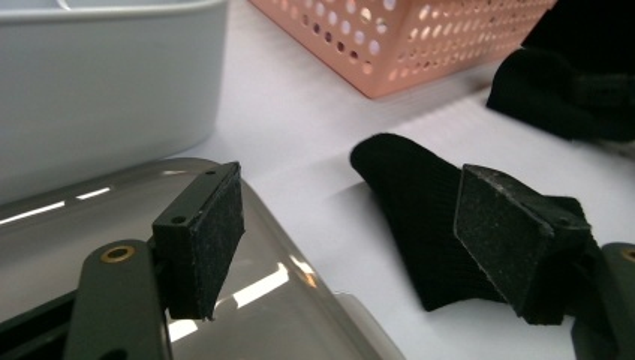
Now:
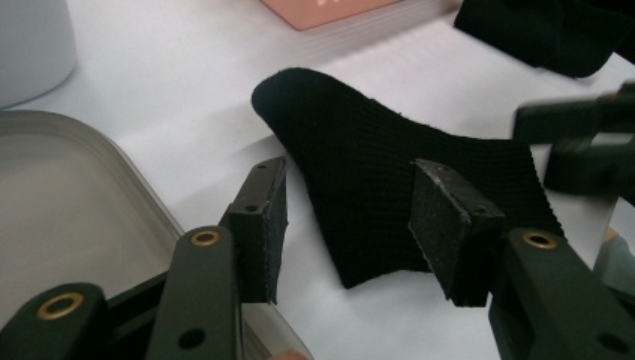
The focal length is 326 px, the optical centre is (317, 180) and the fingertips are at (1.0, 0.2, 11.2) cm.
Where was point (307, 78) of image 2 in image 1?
[394, 141]
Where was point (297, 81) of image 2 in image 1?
[387, 143]
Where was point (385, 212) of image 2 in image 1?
[459, 250]
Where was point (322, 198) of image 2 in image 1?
[407, 236]
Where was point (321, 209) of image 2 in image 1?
[404, 244]
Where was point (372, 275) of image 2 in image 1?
[451, 300]
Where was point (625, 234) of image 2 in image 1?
out of view
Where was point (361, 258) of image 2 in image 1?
[442, 285]
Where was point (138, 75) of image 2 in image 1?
[255, 133]
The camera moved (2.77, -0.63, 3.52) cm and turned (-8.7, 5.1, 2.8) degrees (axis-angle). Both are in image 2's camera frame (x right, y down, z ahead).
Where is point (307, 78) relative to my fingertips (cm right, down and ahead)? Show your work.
Same point in image 1: (394, 141)
Lens distortion: small
With the camera's turn undone = (394, 141) rotated by (8.7, -5.1, -2.8) degrees = (363, 87)
Parallax in x = 363 - 307 = 56 px
Pixels from centre = 363 - 317 = 46 px
Depth = (focal length · move right - pixels from centre · move ahead) / parallax = (326 · 2.77 - 46 · 3.52) / 56 = (903.02 - 161.92) / 56 = 741.1 / 56 = 13.2 cm
Right of the camera = (x - centre x) · depth / focal length = (307 - 317) · 13.2 / 326 = -0.4 cm
Down from the camera = (y - centre y) · depth / focal length = (78 - 180) · 13.2 / 326 = -4.1 cm
Offset = (right, down, depth) - fingertips = (-0.4, -4.1, 13.2) - (1.0, 0.2, 11.2) = (-1.4, -4.3, 2.0) cm
If I closed now, would that point be between the fingertips? no
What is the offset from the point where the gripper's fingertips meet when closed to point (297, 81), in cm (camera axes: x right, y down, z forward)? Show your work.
Same point in image 1: (387, 143)
Lens distortion: small
With the camera's turn undone = (387, 143) rotated by (8.7, -5.1, -2.8) degrees = (356, 90)
Parallax in x = 356 - 297 = 59 px
Pixels from centre = 356 - 317 = 39 px
Depth = (focal length · move right - pixels from centre · move ahead) / parallax = (326 · 2.77 - 39 · 3.52) / 59 = (903.02 - 137.28) / 59 = 765.74 / 59 = 13.0 cm
Right of the camera = (x - centre x) · depth / focal length = (297 - 317) · 13.0 / 326 = -0.8 cm
Down from the camera = (y - centre y) · depth / focal length = (81 - 180) · 13.0 / 326 = -3.9 cm
Offset = (right, down, depth) - fingertips = (-0.8, -3.9, 13.0) - (1.0, 0.2, 11.2) = (-1.8, -4.1, 1.8) cm
If I closed now, would that point be between the fingertips? no
